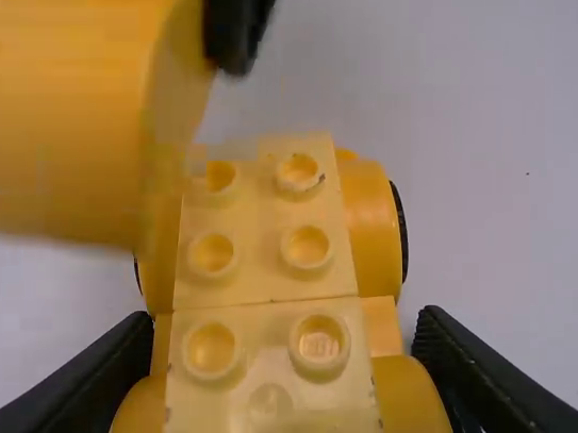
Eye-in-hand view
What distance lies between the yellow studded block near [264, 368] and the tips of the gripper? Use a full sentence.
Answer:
The distance separating the yellow studded block near [264, 368] from the fingertips is 34 millimetres.
